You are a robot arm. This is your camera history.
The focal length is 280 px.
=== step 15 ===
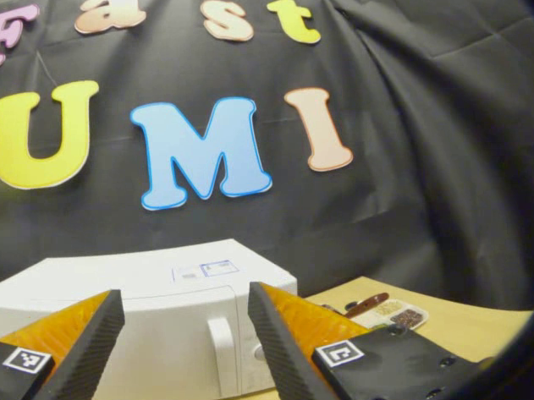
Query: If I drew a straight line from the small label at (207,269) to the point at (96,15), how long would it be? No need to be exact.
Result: I'd say 98 cm.
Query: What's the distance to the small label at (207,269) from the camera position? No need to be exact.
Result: Somewhere near 39 cm.
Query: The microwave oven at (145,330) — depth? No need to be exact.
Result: I'd say 25 cm.
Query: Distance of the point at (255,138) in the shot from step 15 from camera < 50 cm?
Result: no
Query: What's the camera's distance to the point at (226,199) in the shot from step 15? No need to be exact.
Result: Close to 70 cm.
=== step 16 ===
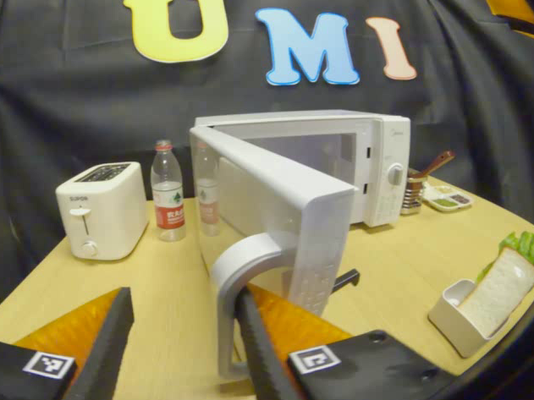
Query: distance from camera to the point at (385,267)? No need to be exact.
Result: It's about 47 cm away.
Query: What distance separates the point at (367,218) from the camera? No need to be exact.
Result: The camera is 60 cm from the point at (367,218).
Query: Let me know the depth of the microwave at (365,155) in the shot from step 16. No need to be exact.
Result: The depth is 54 cm.
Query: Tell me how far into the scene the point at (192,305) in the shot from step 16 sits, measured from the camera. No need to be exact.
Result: Maybe 38 cm.
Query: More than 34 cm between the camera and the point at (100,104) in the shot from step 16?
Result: yes
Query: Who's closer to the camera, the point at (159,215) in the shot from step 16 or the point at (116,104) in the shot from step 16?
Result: Should be the point at (159,215) in the shot from step 16.
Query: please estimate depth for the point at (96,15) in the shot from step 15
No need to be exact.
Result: I'd estimate 58 cm.
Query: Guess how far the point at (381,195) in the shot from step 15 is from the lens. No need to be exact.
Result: It's 89 cm away.
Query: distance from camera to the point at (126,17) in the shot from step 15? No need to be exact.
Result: Somewhere near 62 cm.
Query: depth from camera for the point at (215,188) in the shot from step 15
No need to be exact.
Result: Looks like 70 cm.
